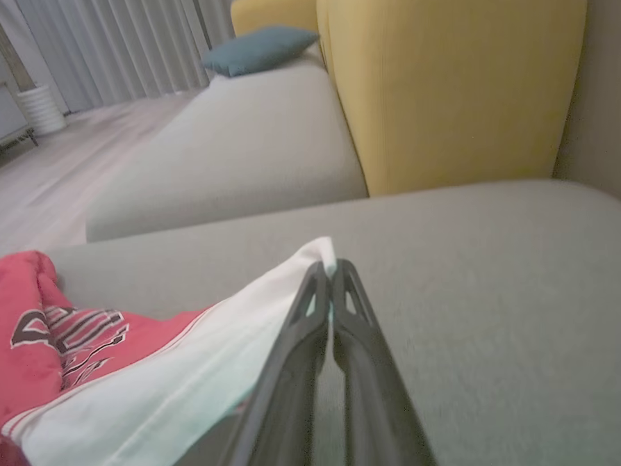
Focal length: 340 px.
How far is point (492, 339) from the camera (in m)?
0.26
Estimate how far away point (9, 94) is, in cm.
244.7
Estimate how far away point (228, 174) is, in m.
0.66
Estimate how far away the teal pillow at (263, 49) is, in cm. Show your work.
Real size ≈ 51.8 cm
Edge pixels: (210, 68), (312, 32)
Size in pixels = √((312 − 210)² + (68 − 32)²) = 108 px
Depth = focal length × real size / size in pixels = 340 × 51.8 / 108 = 163.1 cm
